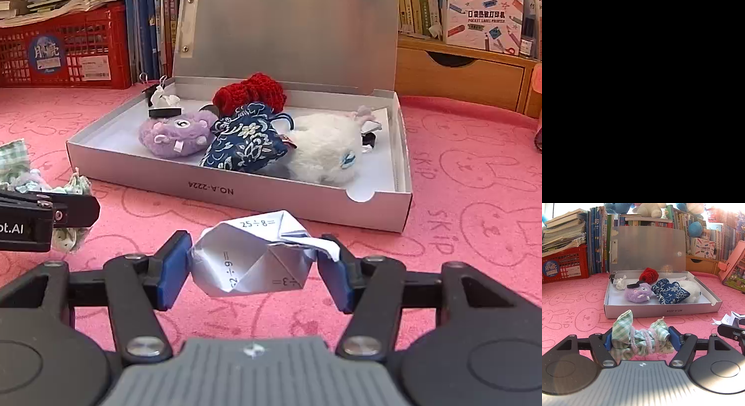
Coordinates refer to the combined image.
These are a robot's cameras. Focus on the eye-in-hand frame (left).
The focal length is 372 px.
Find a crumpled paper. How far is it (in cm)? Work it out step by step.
Position in the image: (255, 257)
Opposite edges: (259, 214), (269, 293)
Size in pixels = √((269 − 259)² + (293 − 214)²) = 80 px
Physical size ≈ 2.9 cm
Distance = focal length × physical size ÷ size in pixels = 372 × 2.9 ÷ 80 = 13.5 cm
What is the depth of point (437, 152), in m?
0.36
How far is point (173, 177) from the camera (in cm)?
28.6
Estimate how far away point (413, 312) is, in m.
0.18
